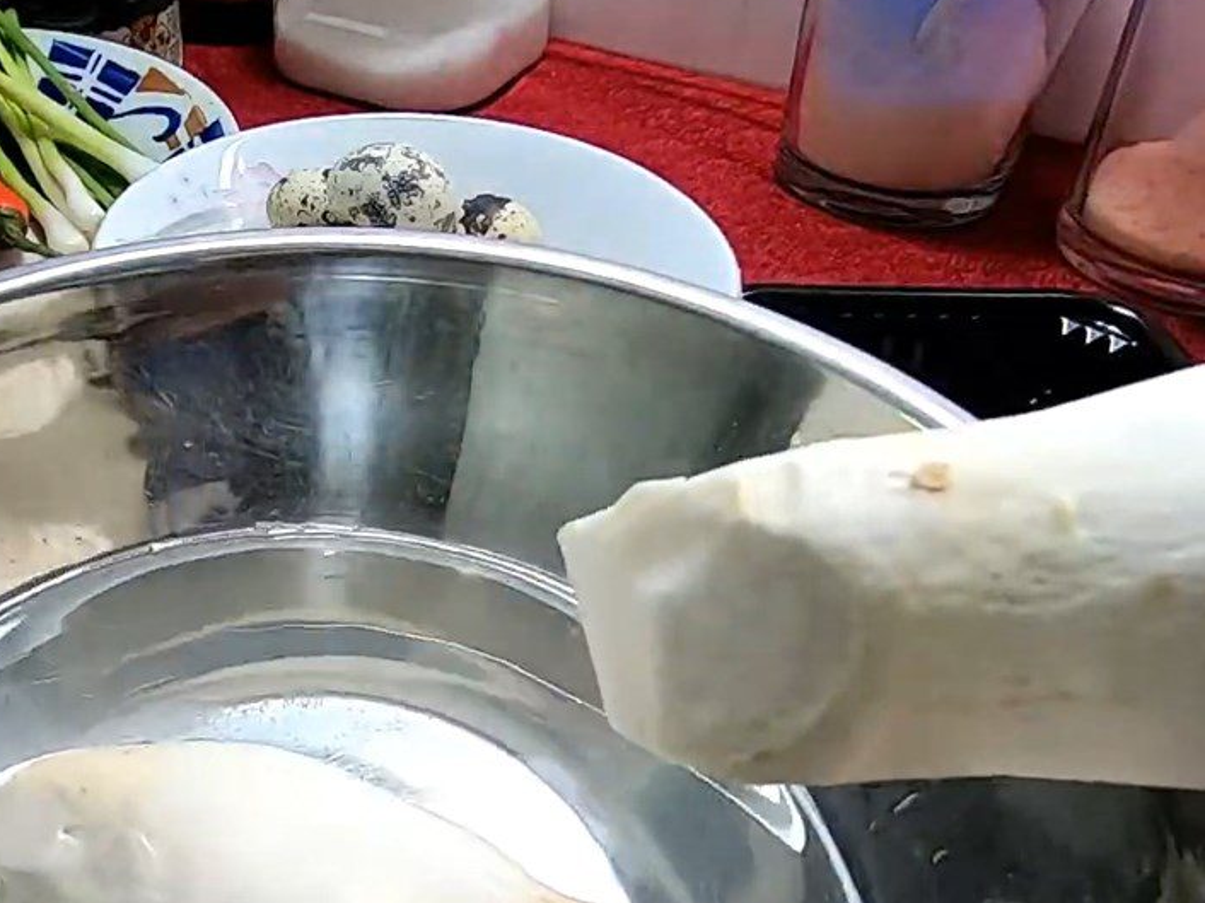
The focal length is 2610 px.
[request] Let me know the depth of the green onion seen at (24, 99). Tell me briefly.
[reply] Close to 0.835 m.
[request] With the gripper opened to 0.01 m, will the speckled quail egg seen at (391, 190) fit between the fingers? (Y/N)
[reply] N
